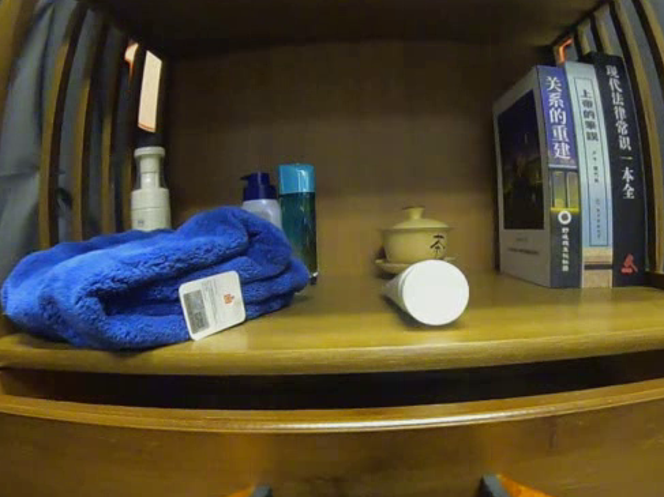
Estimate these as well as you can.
Question: Work out whether the countertop located at x=375, y=331 or the drawer located at x=375, y=454 is the more distant one.
Answer: the countertop

Question: Depth of the spot at x=520, y=467 from the viewer? Answer in m. A rough figure will do.
Answer: 0.13m

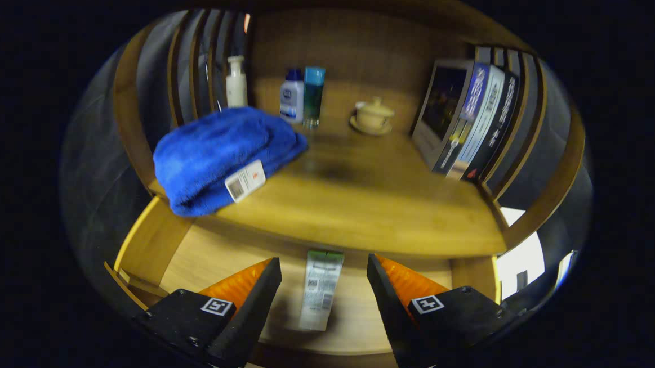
Question: Work out whether the spot at x=271, y=282 or the open drawer located at x=213, y=254 is the more distant one.
Answer: the open drawer located at x=213, y=254

Question: Depth of the spot at x=459, y=252 from the viewer? Answer in m. A rough figure will do.
Answer: 0.16m

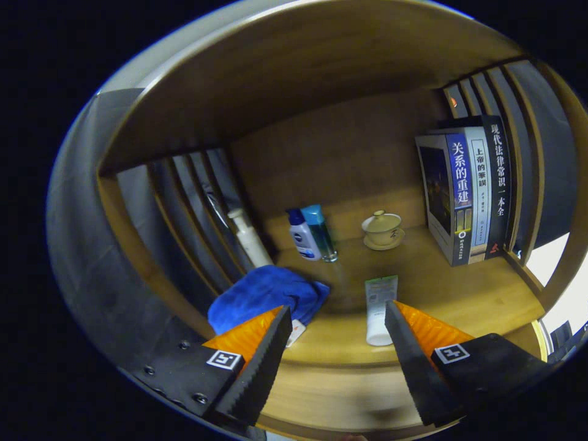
Question: Work out whether the spot at x=417, y=209 or the spot at x=478, y=320 is the more distant one.
Answer: the spot at x=417, y=209

Question: Depth of the countertop located at x=467, y=301 from the viewer? Answer in m. A rough figure will do.
Answer: 0.19m

